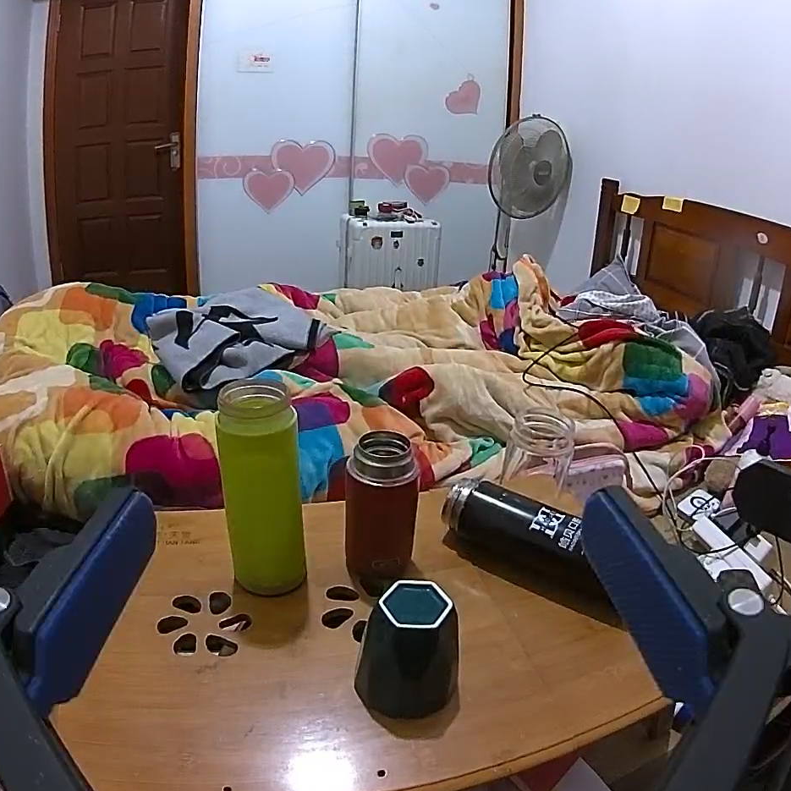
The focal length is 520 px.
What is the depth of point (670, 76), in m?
1.382
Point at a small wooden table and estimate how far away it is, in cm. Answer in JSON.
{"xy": [285, 751], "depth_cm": 26.2}
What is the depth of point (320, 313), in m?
1.354
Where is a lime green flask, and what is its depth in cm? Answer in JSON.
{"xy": [260, 485], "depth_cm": 36.9}
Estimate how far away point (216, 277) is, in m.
2.351
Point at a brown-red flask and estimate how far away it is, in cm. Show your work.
Pixel: (383, 505)
Edge pixels: (345, 513), (416, 513)
Apparent size = 416 − 345 = 71 px
Real size ≈ 5.9 cm
Distance = focal length × real size / apparent size = 520 × 5.9 / 71 = 43.2 cm
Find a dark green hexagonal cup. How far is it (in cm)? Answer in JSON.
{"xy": [408, 653], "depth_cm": 27.9}
